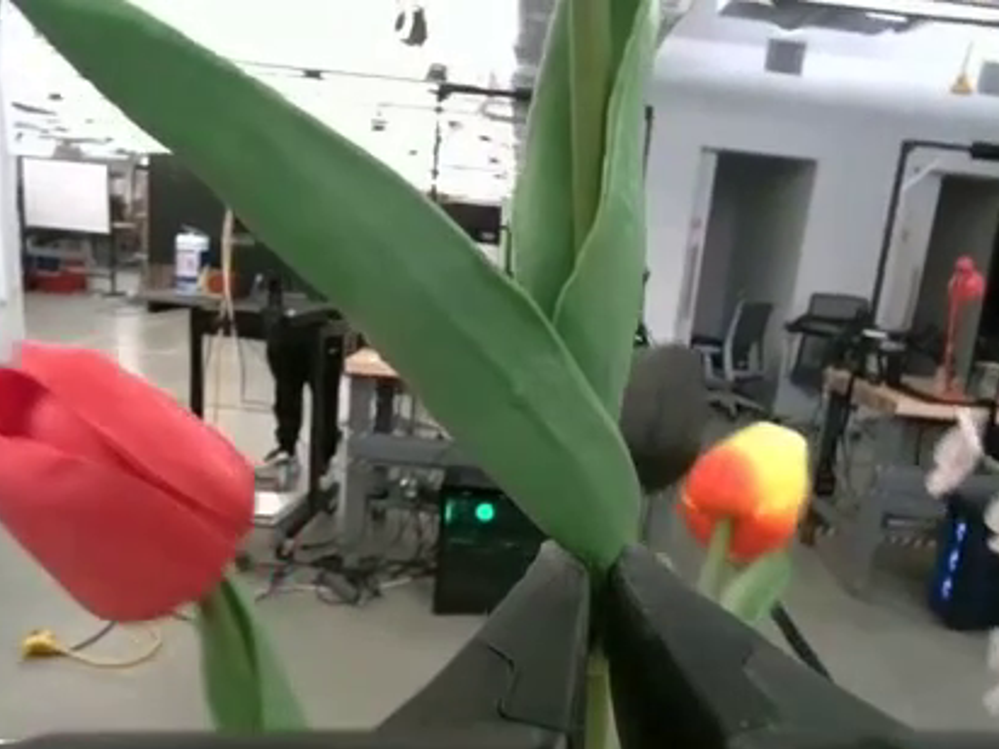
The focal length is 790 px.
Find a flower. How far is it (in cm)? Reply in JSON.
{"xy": [115, 483], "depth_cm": 11.5}
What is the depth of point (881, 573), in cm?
353.7
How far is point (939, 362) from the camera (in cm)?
327.5
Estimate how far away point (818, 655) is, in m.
2.767
